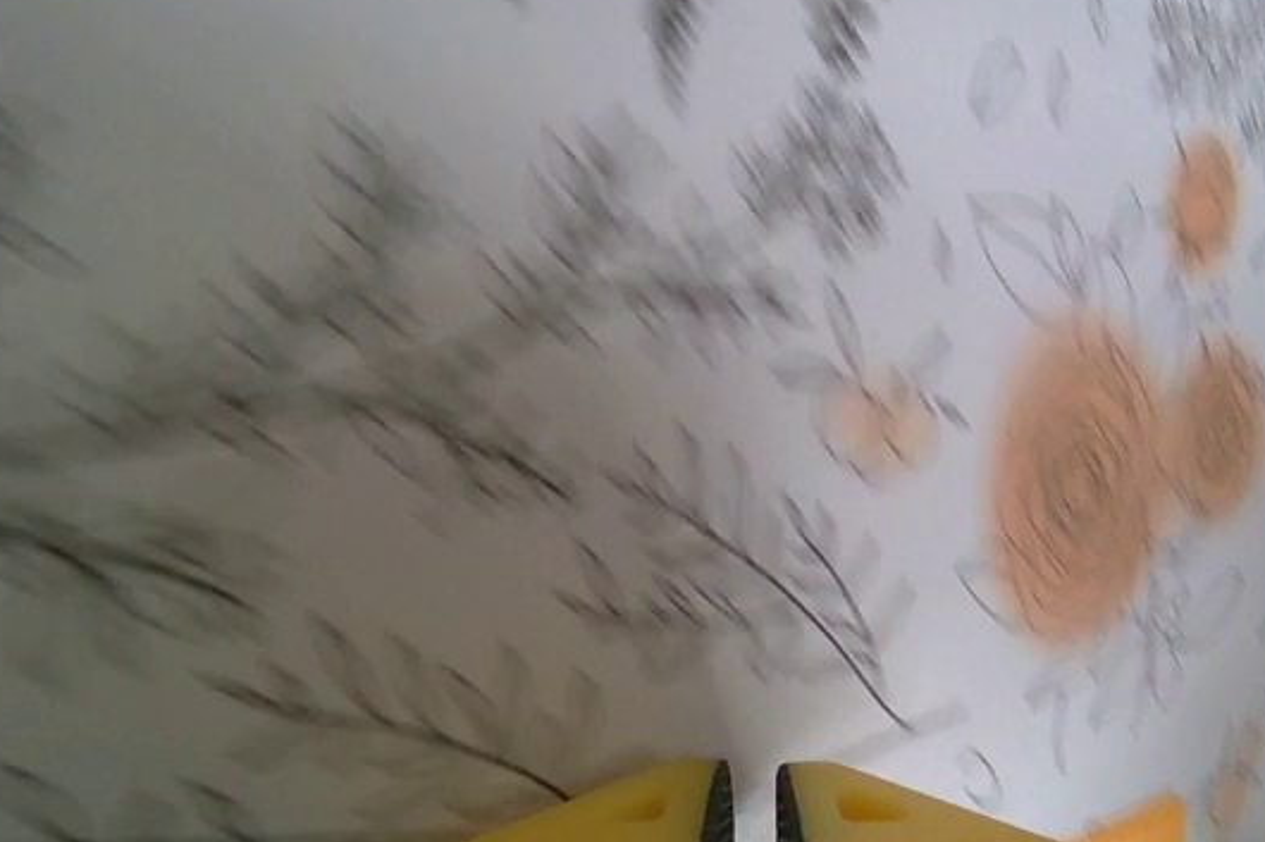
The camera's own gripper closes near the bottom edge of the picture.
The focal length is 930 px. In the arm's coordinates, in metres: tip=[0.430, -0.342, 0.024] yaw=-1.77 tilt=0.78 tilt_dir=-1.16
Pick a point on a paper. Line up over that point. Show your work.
Paper: at (1139, 833)
Going straight down, the gripper lands at: (723, 787)
Error right in the image ≈ 0.086 m
Error up in the image ≈ -0.030 m
Image right, in the arm's axes = (cos(yaw), sin(yaw)) = (cos(-1.77), sin(-1.77)) = (-0.198, -0.980)
Image up, in the arm's axes = (-sin(yaw), cos(yaw)) = (0.980, -0.198)
Move = error right * image right + error up * image up = 0.086 * (-0.198, -0.980) + (-0.030) * (0.980, -0.198) = (-0.046, -0.078) m
New position = tip + move = (0.430, -0.342) + (-0.046, -0.078) = (0.384, -0.420) m
Distance to move = sqrt((-0.046)^2 + (-0.078)^2) = 0.091 m
Lined up to begin with (within 0.02 m)? 0.091 >= 0.02, so no
